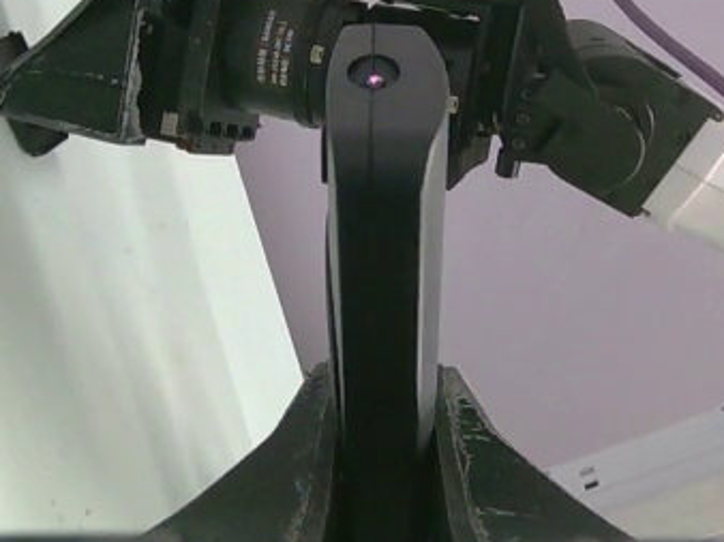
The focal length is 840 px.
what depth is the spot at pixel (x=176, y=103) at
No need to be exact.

approximately 35 centimetres

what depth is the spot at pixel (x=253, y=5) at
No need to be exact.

approximately 34 centimetres

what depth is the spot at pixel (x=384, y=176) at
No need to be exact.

approximately 8 centimetres

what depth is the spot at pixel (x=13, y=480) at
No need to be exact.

approximately 33 centimetres

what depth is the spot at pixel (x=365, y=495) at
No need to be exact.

approximately 10 centimetres

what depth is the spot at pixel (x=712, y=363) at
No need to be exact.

approximately 77 centimetres

